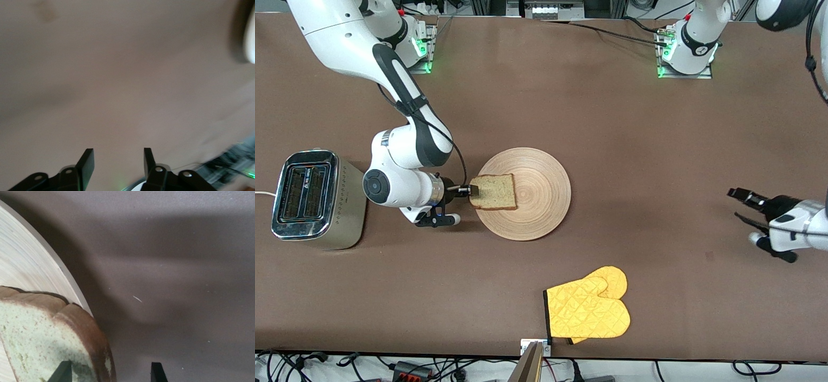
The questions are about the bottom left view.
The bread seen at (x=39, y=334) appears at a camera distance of 16.9cm.
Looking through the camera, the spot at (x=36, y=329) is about 16.9cm away.
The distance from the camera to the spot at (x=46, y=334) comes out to 16.3cm.
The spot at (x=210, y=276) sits 16.0cm from the camera.
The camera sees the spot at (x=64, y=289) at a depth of 15.9cm.
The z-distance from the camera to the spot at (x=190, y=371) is 19.2cm.
